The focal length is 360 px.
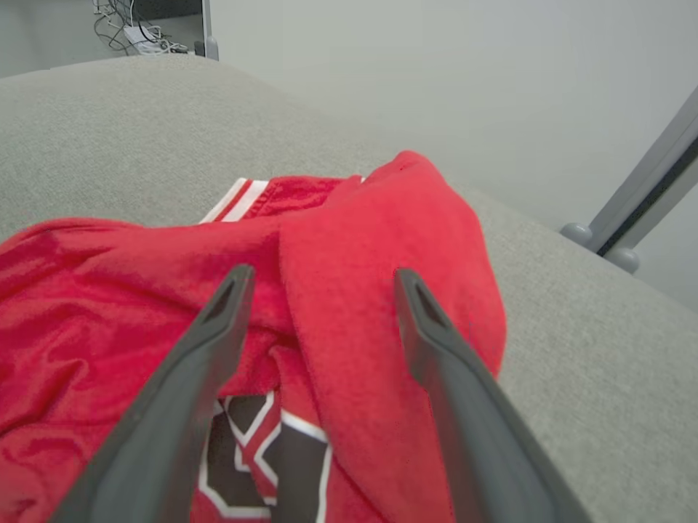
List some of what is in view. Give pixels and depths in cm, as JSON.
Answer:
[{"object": "garment", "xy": [81, 305], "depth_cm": 12.5}]

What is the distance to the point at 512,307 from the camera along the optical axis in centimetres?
21.8

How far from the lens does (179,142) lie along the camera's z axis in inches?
11.25

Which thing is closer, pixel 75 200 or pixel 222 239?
pixel 222 239

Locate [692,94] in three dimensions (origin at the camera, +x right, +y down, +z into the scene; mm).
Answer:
(384, -187, 399)

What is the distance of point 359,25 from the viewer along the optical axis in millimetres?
619

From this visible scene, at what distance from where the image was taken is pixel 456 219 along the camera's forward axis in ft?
0.45

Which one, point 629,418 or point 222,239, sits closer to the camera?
point 222,239

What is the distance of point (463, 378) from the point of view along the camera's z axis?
0.07 metres

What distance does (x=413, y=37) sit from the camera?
1.868 ft

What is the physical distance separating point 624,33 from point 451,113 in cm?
23.4

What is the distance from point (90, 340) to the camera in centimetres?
12.4

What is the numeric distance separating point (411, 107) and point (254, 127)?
384 mm

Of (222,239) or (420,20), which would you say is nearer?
(222,239)

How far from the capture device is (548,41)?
0.46 metres

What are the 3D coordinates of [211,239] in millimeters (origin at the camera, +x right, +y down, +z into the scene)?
(-50, -8, 124)

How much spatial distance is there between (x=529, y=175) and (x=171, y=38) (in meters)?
1.92

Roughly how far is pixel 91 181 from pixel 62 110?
0.13 metres
